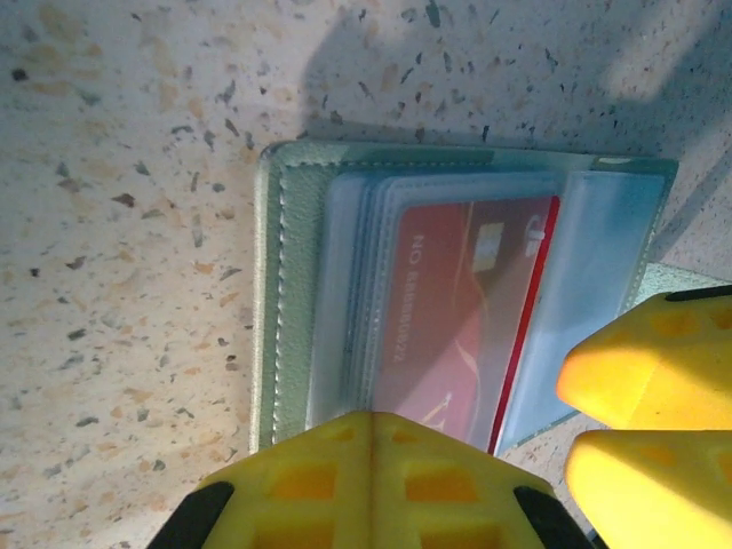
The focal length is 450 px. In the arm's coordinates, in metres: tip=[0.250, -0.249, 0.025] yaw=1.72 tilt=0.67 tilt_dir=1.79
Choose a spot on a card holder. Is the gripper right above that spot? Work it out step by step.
Card holder: at (286, 297)
Spot straight below the gripper: (333, 400)
Error right in the picture: about -0.012 m
Error up in the picture: about 0.033 m
Picture right, in the arm's axes = (cos(yaw), sin(yaw)) = (cos(1.72), sin(1.72)) = (-0.149, 0.989)
Picture up, in the arm's axes = (-sin(yaw), cos(yaw)) = (-0.989, -0.149)
Move = error right * picture right + error up * picture up = -0.012 * (-0.149, 0.989) + 0.033 * (-0.989, -0.149) = (-0.031, -0.017) m
Goal = tip + move = (0.250, -0.249) + (-0.031, -0.017) = (0.219, -0.266) m
Distance to move = sqrt((-0.031)^2 + (-0.017)^2) = 0.035 m
Lined up (within 0.02 m)? 0.035 >= 0.02, so no
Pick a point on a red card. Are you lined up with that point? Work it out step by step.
Red card: at (458, 309)
Spot straight below the gripper: (333, 400)
Error right in the picture: about 0.026 m
Error up in the picture: about 0.020 m
Picture right, in the arm's axes = (cos(yaw), sin(yaw)) = (cos(1.72), sin(1.72)) = (-0.149, 0.989)
Picture up, in the arm's axes = (-sin(yaw), cos(yaw)) = (-0.989, -0.149)
Move = error right * picture right + error up * picture up = 0.026 * (-0.149, 0.989) + 0.020 * (-0.989, -0.149) = (-0.024, 0.023) m
Goal = tip + move = (0.250, -0.249) + (-0.024, 0.023) = (0.226, -0.226) m
Distance to move = sqrt((-0.024)^2 + 0.023^2) = 0.033 m
Lined up (within 0.02 m)? 0.033 >= 0.02, so no
